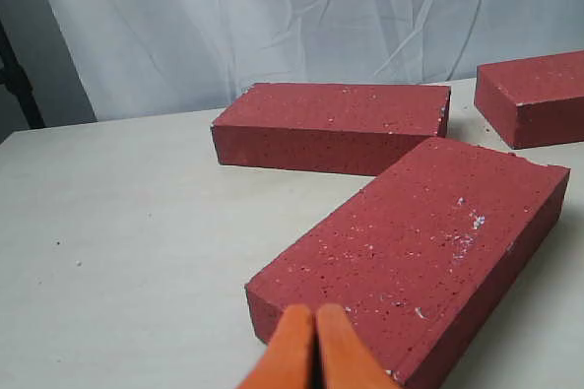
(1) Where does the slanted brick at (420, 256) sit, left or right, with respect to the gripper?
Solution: right
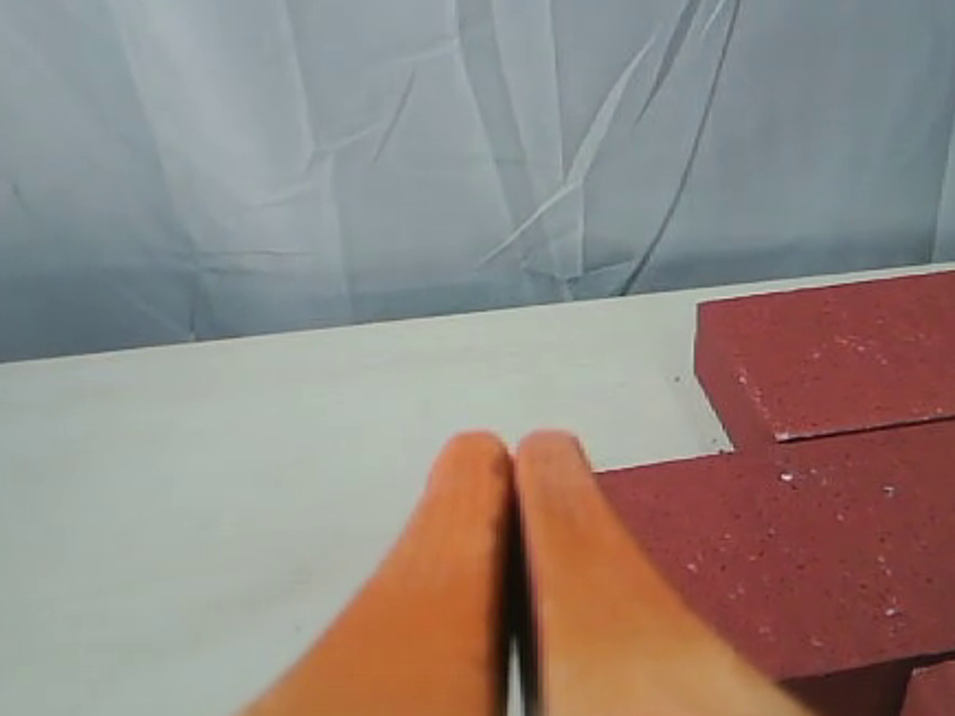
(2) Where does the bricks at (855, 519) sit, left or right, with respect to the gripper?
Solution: right
